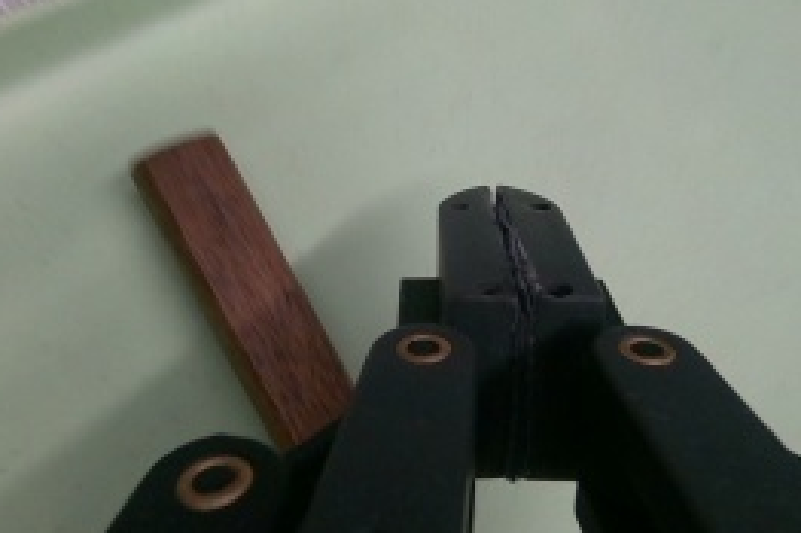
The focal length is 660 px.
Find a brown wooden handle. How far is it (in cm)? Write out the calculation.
Position in the image: (190, 184)
Opposite edges: (206, 308), (287, 265)
Apparent size = √((287 − 206)² + (308 − 265)²) = 92 px
Physical size ≈ 1.5 cm
Distance from the camera = focal length × physical size ÷ apparent size = 660 × 1.5 ÷ 92 = 10.8 cm
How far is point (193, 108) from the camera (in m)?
0.131
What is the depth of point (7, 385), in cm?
9.9
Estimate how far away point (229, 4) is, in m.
0.145
